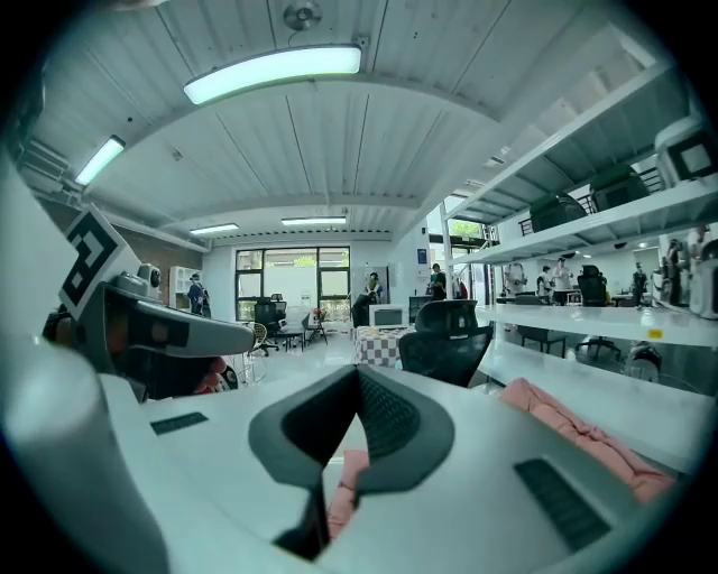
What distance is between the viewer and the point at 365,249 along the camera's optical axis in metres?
4.609

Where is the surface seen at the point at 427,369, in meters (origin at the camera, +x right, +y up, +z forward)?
(0.347, -0.439, 0.755)

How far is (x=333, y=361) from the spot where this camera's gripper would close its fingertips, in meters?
2.961

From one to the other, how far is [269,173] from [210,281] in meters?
3.960

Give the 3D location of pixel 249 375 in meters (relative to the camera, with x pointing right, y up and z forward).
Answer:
(-1.566, -1.330, 1.976)

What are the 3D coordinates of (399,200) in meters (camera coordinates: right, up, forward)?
(0.733, 1.476, 2.787)

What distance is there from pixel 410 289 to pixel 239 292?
491.5 cm

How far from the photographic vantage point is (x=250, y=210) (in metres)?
2.502

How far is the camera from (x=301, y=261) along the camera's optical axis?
4.546 meters

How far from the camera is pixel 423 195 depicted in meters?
2.688

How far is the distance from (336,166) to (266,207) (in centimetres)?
140.4

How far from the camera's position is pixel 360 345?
4.925ft

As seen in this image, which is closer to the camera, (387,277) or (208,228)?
(208,228)

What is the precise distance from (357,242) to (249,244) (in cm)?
309.6

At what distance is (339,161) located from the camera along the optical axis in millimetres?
1917

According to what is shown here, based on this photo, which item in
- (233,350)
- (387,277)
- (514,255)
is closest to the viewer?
(233,350)

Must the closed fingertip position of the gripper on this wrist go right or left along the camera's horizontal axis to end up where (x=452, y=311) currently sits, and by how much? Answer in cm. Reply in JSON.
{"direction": "right", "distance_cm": 43.2}

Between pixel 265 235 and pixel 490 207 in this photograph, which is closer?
pixel 490 207

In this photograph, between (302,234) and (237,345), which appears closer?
(237,345)

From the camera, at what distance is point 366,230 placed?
14.925ft

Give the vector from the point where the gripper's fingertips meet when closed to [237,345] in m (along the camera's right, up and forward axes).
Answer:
(-0.094, 0.000, 0.010)

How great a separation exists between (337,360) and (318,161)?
3.076m

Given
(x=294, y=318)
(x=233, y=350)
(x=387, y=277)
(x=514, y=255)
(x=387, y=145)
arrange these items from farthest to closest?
1. (x=387, y=277)
2. (x=294, y=318)
3. (x=387, y=145)
4. (x=514, y=255)
5. (x=233, y=350)

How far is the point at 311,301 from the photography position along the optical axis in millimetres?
4269

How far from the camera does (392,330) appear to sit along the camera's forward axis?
1.779 metres

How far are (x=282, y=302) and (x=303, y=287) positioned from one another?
0.727m

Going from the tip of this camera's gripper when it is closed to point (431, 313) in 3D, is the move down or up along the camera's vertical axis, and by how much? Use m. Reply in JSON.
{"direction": "down", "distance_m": 0.094}
